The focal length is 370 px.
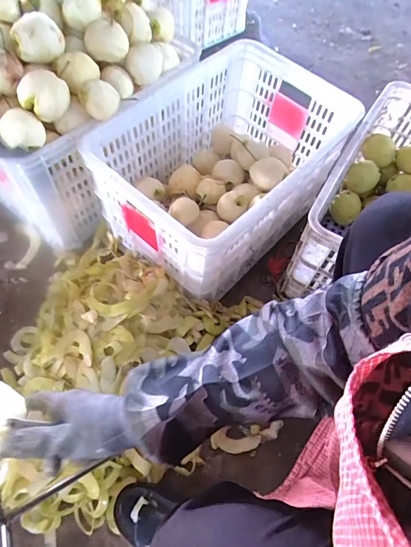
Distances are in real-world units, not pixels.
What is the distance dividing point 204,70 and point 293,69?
0.205 m

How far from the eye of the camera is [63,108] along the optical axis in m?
0.659

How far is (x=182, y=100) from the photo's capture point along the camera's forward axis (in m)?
0.805

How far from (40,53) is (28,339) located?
0.561 m

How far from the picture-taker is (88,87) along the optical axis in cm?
65.0

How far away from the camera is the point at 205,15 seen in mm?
1201

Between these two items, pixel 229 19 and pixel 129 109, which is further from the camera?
pixel 229 19

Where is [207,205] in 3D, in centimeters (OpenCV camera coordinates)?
(0.5, -16.3, 88.0)

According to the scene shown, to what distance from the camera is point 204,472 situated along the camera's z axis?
27.12 inches

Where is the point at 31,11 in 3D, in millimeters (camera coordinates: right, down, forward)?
(-308, -463, 646)

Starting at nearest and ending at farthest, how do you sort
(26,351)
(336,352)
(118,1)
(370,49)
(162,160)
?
(336,352), (118,1), (26,351), (162,160), (370,49)

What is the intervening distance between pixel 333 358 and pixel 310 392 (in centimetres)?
4.5

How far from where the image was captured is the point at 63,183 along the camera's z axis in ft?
2.433

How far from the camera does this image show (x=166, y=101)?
0.775 m

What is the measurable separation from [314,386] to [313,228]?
14.18 inches

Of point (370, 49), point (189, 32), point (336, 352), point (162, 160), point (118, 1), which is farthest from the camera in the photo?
point (370, 49)

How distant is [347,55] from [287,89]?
71.9 cm

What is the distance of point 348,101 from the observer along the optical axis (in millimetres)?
839

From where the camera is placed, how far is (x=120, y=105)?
0.693 m

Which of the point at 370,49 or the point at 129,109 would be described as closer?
the point at 129,109

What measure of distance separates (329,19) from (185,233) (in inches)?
54.89

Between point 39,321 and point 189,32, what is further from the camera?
point 189,32

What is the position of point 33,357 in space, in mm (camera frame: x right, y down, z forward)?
(-339, 167, 722)
